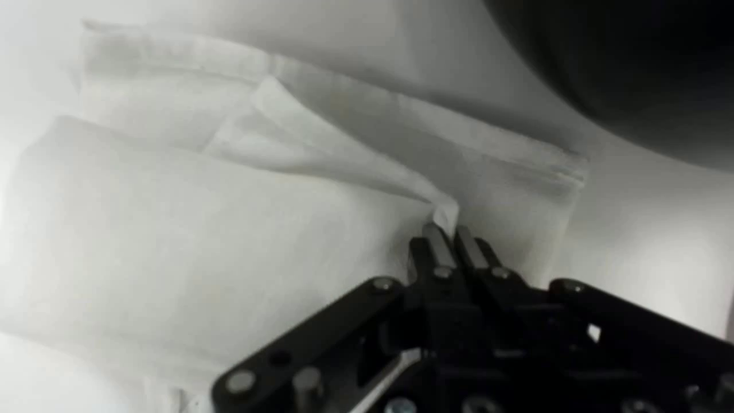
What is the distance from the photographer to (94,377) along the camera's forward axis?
0.610 feet

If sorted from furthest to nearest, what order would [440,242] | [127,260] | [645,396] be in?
1. [127,260]
2. [440,242]
3. [645,396]

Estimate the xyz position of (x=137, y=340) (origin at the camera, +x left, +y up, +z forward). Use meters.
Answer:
(0.096, -0.056, 0.177)

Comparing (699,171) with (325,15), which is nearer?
(325,15)

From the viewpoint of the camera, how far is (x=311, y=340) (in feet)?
0.32

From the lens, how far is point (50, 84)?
154 mm

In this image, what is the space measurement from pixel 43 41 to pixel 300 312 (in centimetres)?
13.9

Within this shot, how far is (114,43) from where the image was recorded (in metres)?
0.16

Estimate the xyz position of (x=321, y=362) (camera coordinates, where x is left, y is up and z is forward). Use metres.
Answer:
(0.010, -0.034, 0.092)

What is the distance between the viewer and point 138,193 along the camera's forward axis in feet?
0.56

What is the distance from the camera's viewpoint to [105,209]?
0.17 meters

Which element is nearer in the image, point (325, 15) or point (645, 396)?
point (645, 396)

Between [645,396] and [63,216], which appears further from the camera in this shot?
[63,216]

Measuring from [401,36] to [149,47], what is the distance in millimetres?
95

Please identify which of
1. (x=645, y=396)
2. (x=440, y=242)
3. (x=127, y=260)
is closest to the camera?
(x=645, y=396)

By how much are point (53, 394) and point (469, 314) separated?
0.19 meters

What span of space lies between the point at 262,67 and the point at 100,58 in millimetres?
59

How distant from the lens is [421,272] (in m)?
0.13

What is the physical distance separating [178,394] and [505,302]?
0.15 meters

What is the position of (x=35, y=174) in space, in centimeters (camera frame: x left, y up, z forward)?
(13.0, 1.3, 16.5)

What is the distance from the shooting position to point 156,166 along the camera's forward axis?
0.17 m

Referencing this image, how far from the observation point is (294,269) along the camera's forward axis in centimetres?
17.6

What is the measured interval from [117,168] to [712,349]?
0.20 metres
